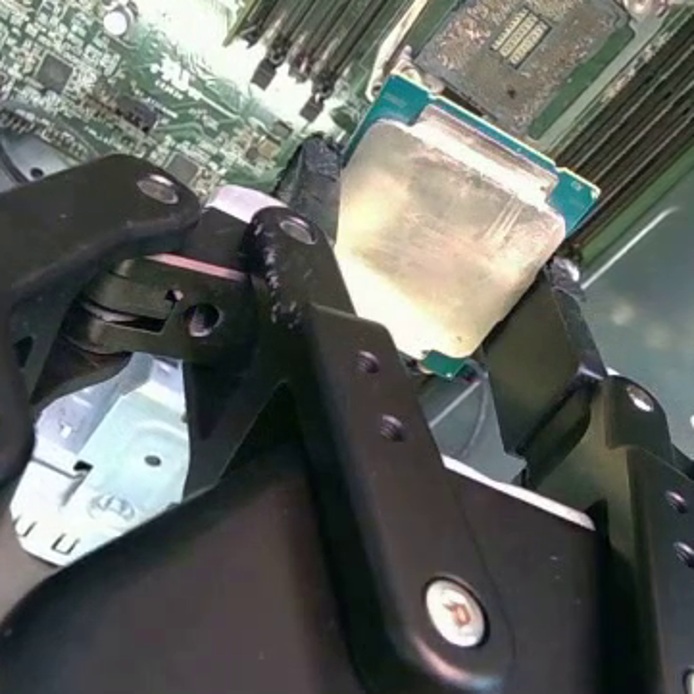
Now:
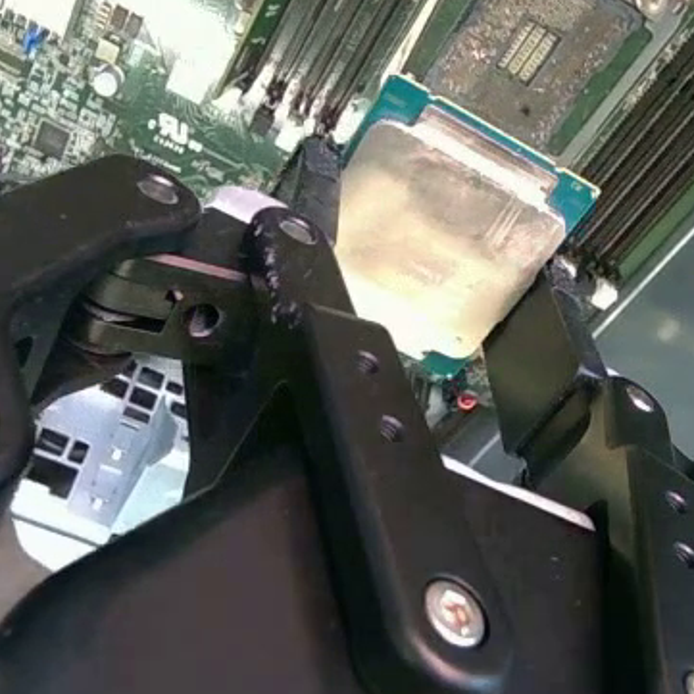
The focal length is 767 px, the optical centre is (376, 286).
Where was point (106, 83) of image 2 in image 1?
[115, 22]
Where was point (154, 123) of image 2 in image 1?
[157, 68]
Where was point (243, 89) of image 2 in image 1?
[249, 41]
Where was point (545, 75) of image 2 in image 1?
[533, 61]
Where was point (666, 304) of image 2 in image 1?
[623, 289]
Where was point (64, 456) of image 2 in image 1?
hidden
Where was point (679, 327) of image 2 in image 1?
[634, 312]
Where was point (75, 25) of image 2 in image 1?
out of view
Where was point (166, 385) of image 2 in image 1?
hidden
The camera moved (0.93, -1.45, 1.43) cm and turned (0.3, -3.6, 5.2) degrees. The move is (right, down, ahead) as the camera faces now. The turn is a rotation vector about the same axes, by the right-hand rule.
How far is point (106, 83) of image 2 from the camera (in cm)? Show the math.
In image 1: (115, 22)
Lens distortion: small
Corrected for the turn = (115, 22) rotated by (-0.3, 3.6, -5.2) degrees = (146, 54)
Disparity in x = 146 − 106 = 40 px
Pixels from centre = 146 − 376 = -230 px
Depth = (focal length × move right − pixels from centre × move ahead) / disparity = (767 × 0.93 − (-230) × 1.43) / 40 = (713.31 − (-328.9)) / 40 = 1042.21 / 40 = 26.1 cm
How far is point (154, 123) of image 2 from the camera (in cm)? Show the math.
In image 1: (157, 68)
Lens distortion: small
Corrected for the turn = (157, 68) rotated by (-0.3, 3.6, -5.2) degrees = (190, 94)
Disparity in x = 190 − 154 = 36 px
Pixels from centre = 190 − 376 = -186 px
Depth = (focal length × move right − pixels from centre × move ahead) / disparity = (767 × 0.93 − (-186) × 1.43) / 36 = (713.31 − (-265.98)) / 36 = 979.29 / 36 = 27.2 cm
